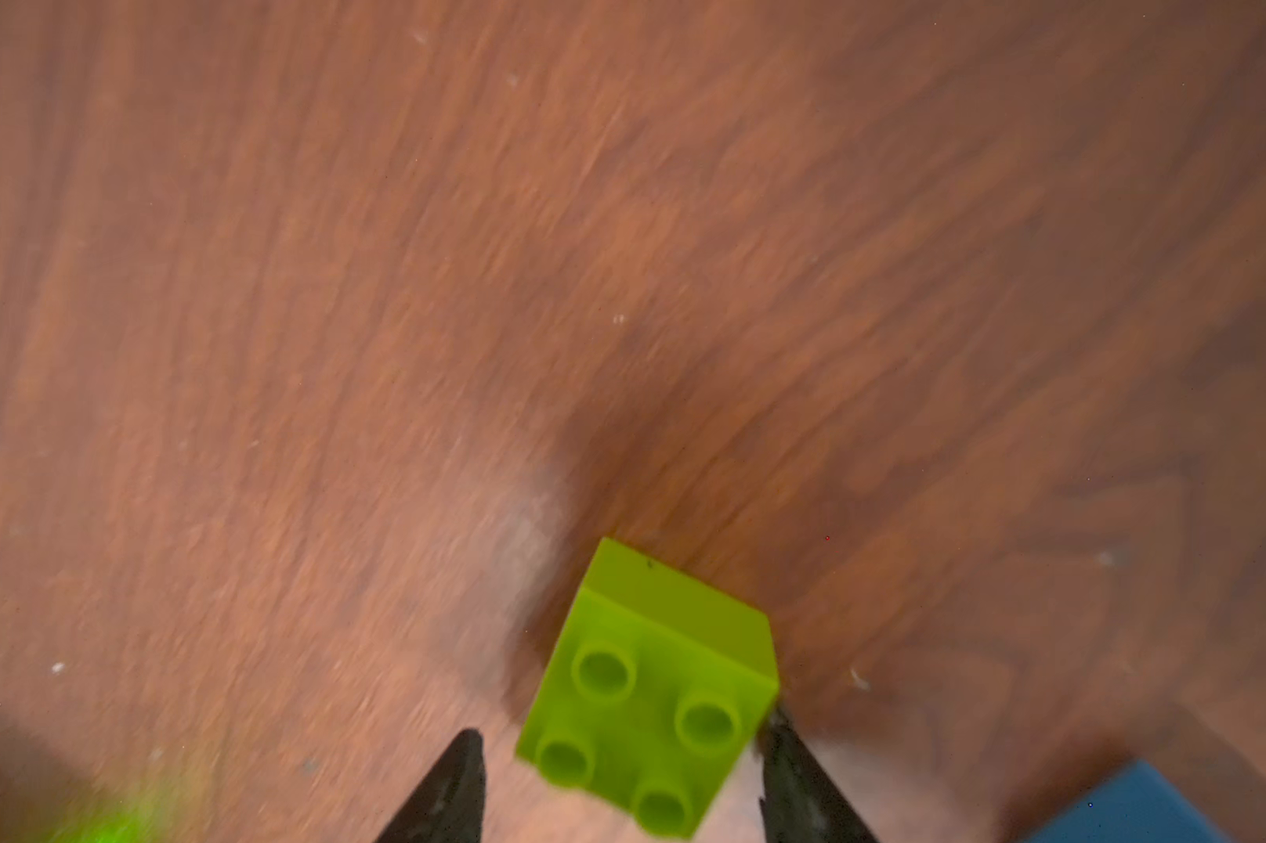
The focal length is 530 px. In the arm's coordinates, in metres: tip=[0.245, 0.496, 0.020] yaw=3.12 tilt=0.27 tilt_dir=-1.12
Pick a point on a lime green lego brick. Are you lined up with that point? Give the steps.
Lime green lego brick: pixel (662, 676)
Spot straight below the gripper: (640, 763)
Gap right in the image ≈ 0.005 m
Gap up in the image ≈ 0.026 m
Image right, in the arm's axes = (cos(yaw), sin(yaw)) = (cos(3.12), sin(3.12)) = (-1.000, 0.022)
Image up, in the arm's axes = (-sin(yaw), cos(yaw)) = (-0.022, -1.000)
Move = gap right × image right + gap up × image up = 0.005 × (-1.000, 0.022) + 0.026 × (-0.022, -1.000) = (-0.006, -0.026) m
New position = tip + move = (0.245, 0.496) + (-0.006, -0.026) = (0.239, 0.470) m
Distance to move = √((-0.006)² + (-0.026)²) = 0.027 m
Lined up (within 0.02 m)? 0.027 ≥ 0.02, so no
